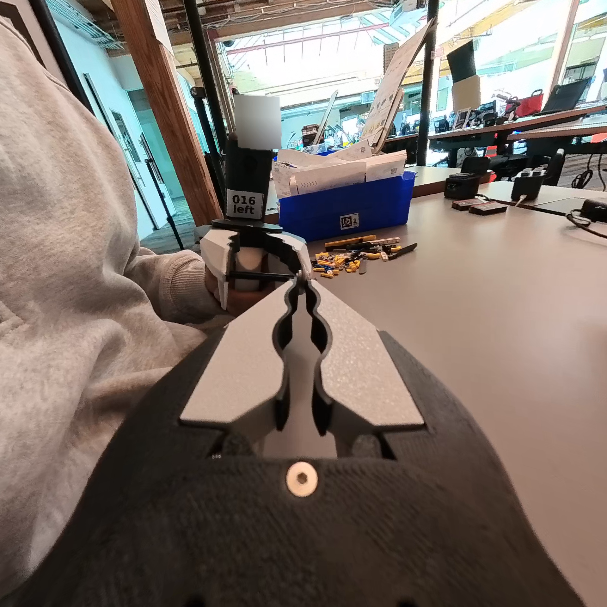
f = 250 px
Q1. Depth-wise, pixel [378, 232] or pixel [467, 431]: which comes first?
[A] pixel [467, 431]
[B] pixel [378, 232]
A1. A

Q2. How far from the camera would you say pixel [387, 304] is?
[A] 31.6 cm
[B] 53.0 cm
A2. A

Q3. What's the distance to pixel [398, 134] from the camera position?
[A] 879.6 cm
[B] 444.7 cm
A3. B

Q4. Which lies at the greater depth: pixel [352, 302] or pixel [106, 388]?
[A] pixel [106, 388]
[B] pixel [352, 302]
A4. B

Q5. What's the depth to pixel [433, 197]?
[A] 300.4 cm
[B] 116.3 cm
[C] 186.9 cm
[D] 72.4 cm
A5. D

